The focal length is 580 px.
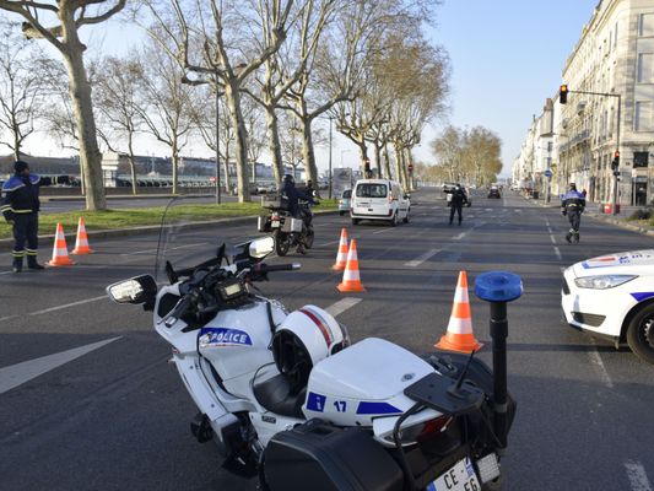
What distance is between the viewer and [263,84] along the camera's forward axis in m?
36.6

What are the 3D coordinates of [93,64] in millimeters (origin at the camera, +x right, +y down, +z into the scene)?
(-19433, -15096, 48995)

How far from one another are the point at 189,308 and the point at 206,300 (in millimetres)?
119

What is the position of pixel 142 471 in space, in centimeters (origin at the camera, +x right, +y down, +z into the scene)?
(-105, 130, 336)

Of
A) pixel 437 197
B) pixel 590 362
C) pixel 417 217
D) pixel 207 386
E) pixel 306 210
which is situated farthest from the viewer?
pixel 437 197

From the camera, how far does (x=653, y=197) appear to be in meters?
47.8

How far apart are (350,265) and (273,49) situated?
70.2 ft

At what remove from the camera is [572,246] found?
16224 millimetres

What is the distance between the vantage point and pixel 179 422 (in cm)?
402

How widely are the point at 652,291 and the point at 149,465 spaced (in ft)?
14.7

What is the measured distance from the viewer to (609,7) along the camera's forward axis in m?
55.3

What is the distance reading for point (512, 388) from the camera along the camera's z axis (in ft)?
15.3

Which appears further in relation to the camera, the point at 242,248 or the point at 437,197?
the point at 437,197

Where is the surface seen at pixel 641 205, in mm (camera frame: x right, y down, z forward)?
(26081, -3312, 47859)

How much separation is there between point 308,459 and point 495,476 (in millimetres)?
894

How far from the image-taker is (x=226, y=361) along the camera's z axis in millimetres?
3072

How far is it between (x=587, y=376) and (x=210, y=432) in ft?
11.0

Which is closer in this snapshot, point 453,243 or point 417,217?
point 453,243

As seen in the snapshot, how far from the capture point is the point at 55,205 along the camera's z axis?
3360 centimetres

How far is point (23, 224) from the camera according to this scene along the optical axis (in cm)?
1056

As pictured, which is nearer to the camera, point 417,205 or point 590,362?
point 590,362

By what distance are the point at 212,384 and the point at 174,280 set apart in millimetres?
700

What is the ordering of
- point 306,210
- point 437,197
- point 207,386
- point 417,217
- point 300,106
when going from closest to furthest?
1. point 207,386
2. point 306,210
3. point 417,217
4. point 300,106
5. point 437,197
